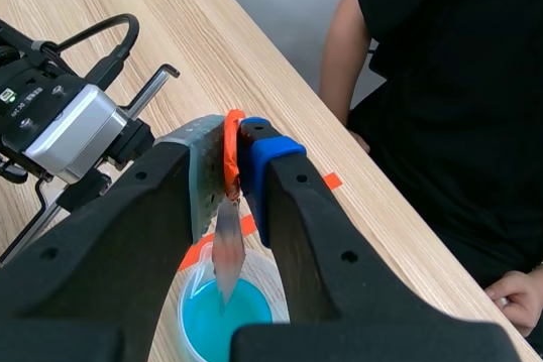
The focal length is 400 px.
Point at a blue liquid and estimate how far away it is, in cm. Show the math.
Location: (210, 324)
Edges: (192, 346), (253, 286)
Span in pixels = √((253 - 192)² + (346 - 286)²) = 86 px
Real span ≈ 7.2 cm
Distance from the camera = focal length × real span / span in pixels = 400 × 7.2 / 86 = 33.5 cm
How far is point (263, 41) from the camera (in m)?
0.639
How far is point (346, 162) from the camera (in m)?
0.527
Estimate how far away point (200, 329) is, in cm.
34.9
